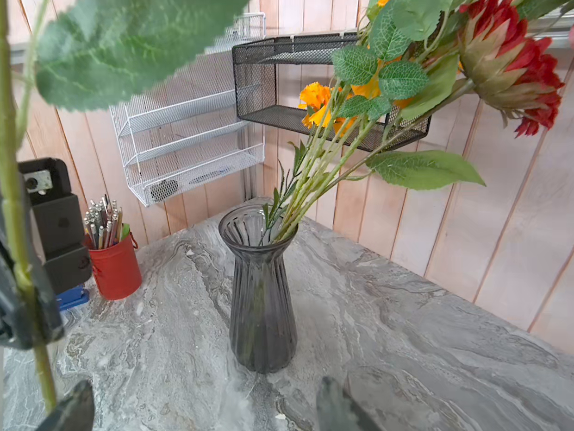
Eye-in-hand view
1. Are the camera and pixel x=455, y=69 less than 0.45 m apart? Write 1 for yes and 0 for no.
1
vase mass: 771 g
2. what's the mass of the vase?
The vase's mass is 771 g.
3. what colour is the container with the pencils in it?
Red
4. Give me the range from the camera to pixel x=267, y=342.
~0.431 m
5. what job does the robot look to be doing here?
Arranging flowers in a vase
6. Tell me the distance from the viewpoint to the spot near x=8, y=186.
~0.071 m
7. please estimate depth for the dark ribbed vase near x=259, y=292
~0.402 m
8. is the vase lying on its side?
No, it's upright
